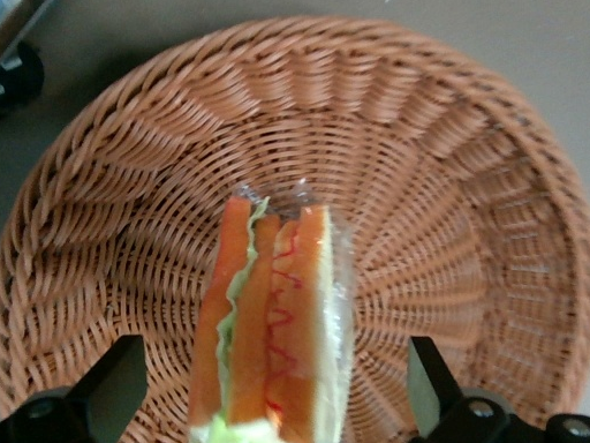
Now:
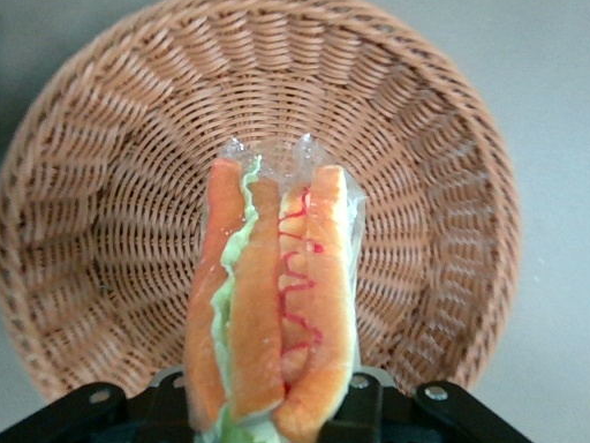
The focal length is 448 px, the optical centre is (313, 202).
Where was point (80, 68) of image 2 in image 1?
[174, 66]
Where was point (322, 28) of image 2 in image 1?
[452, 98]
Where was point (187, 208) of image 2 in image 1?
hidden
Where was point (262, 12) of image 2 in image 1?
[395, 62]
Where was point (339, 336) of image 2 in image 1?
moved
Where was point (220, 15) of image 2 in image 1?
[349, 52]
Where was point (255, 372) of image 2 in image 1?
moved
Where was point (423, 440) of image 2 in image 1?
on the gripper
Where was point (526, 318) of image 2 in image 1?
hidden
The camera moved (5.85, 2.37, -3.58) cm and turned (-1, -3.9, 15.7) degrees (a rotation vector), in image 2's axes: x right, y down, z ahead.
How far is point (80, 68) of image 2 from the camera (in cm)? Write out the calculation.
Match in image 1: (174, 66)
Lens distortion: small
Corrected for the turn = (174, 66) rotated by (1, 3.9, -15.7) degrees = (174, 98)
Shift in x = 174 − 80 = 94 px
Pixels from centre = 174 − 313 = -139 px
Depth = (focal length × move right − pixels from centre × move ahead) / shift = (448 × 5.85 − (-139) × (-3.58)) / 94 = (2620.8 − 497.62) / 94 = 2123.18 / 94 = 22.6 cm
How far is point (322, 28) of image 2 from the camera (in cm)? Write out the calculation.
Match in image 1: (452, 98)
Lens distortion: small
Corrected for the turn = (452, 98) rotated by (1, 3.9, -15.7) degrees = (451, 49)
Shift in x = 451 − 322 = 129 px
Pixels from centre = 451 − 313 = 138 px
Depth = (focal length × move right − pixels from centre × move ahead) / shift = (448 × 5.85 − 138 × (-3.58)) / 129 = (2620.8 − (-494.04)) / 129 = 3114.84 / 129 = 24.1 cm
